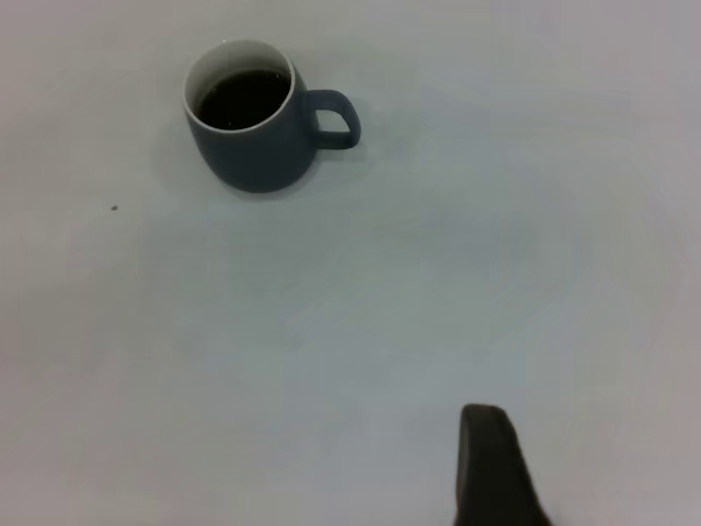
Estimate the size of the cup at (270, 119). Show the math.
Real size ≈ 11.7 cm
Edges: (224, 42), (303, 174)
Apparent size = sqrt((303 - 224)^2 + (174 - 42)^2) = 154 px
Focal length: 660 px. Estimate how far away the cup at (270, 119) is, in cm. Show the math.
Depth = focal length * real size / apparent size = 660 * 11.7 / 154 = 50.1 cm
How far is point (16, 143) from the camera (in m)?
0.572
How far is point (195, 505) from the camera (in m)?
0.444
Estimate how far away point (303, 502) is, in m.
0.439
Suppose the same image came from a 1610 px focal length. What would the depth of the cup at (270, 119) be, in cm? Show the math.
Depth = focal length * real size / apparent size = 1610 * 11.7 / 154 = 122.3 cm
